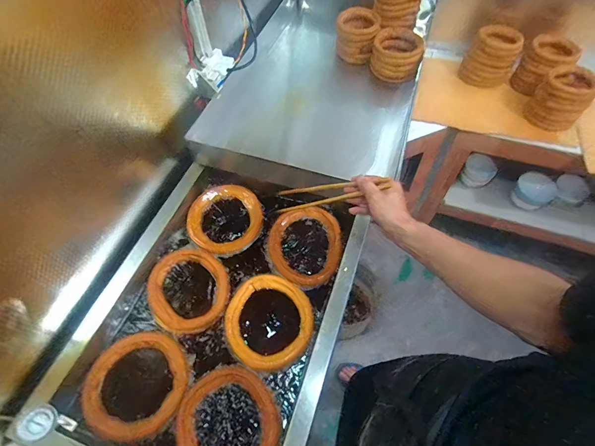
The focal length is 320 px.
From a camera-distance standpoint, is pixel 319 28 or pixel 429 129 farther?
pixel 319 28

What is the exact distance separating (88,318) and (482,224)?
165.0 cm

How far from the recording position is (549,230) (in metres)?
1.483

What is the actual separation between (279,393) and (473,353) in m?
1.169

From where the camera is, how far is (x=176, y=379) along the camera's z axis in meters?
0.760

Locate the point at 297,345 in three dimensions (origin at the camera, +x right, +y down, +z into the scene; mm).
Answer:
(1, 305, 806)

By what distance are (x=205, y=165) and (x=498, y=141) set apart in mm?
1032

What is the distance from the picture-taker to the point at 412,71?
116.7 centimetres

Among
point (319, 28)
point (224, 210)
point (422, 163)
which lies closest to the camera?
point (224, 210)

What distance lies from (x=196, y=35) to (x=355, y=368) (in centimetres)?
143.1

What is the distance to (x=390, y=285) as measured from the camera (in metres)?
1.561

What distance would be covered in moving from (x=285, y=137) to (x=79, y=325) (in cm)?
144.4

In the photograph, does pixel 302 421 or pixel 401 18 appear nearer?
pixel 302 421

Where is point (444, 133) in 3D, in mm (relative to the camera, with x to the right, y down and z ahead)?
(553, -336, 1219)

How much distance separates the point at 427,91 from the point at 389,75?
10.31 inches

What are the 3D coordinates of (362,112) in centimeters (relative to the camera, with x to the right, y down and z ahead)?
(32.0, -54.6, 160.5)

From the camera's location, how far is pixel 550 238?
1.494 metres

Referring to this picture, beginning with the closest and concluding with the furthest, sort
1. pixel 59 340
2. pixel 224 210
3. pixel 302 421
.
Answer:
pixel 302 421 < pixel 59 340 < pixel 224 210

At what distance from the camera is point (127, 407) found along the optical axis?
2.379ft

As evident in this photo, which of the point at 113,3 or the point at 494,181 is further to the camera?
the point at 494,181

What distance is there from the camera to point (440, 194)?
152.2 centimetres

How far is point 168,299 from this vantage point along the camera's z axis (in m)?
0.864

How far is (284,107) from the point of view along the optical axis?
71.18 inches
